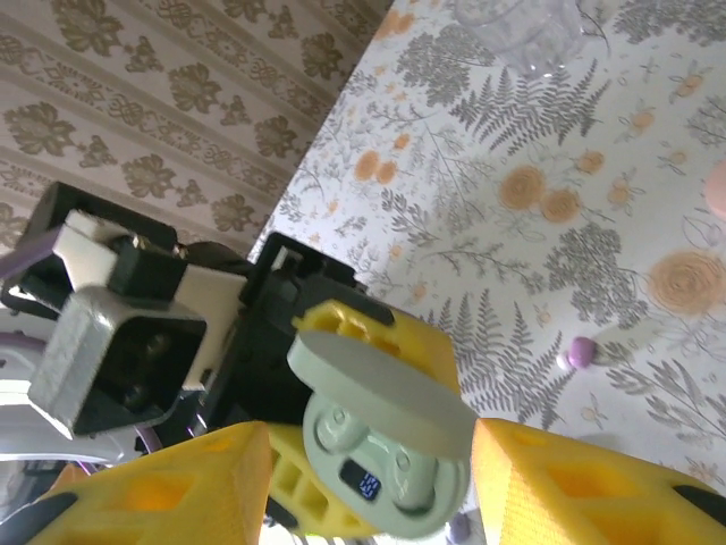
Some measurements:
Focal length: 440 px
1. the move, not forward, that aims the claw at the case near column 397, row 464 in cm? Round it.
right: 1 cm; down: 3 cm
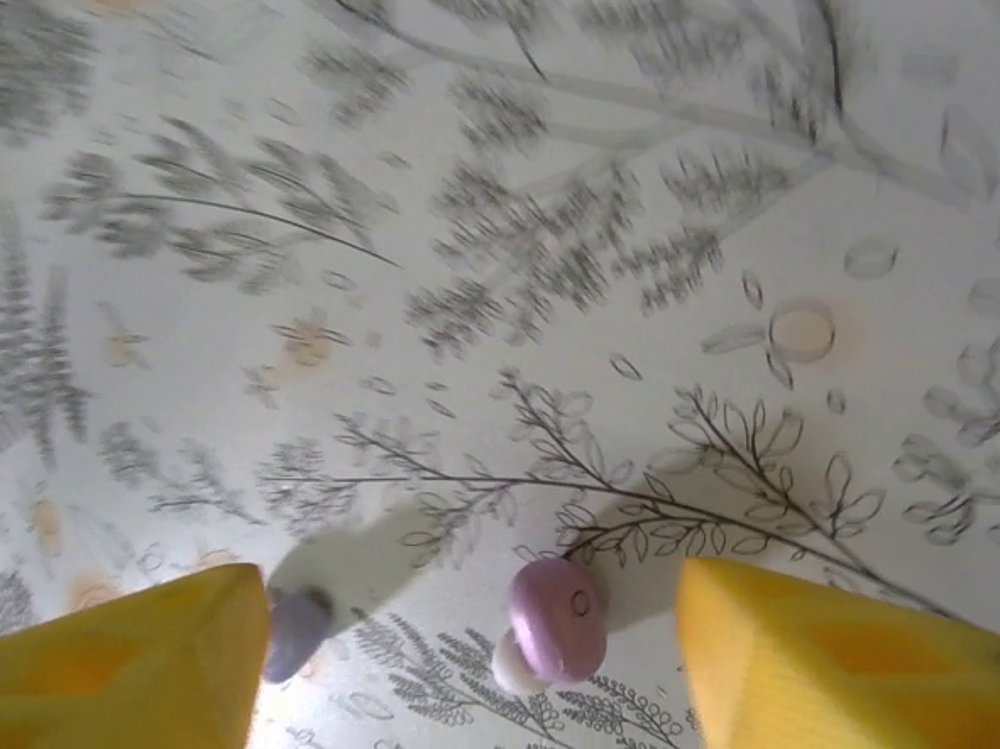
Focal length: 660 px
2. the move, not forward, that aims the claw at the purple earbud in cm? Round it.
right: 1 cm; down: 2 cm
